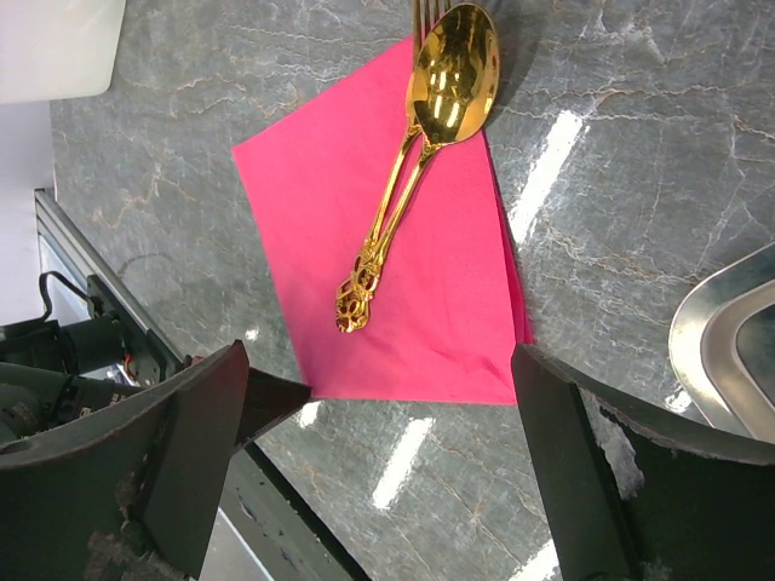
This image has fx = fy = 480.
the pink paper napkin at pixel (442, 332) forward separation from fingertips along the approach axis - 0.077m
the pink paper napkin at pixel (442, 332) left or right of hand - right
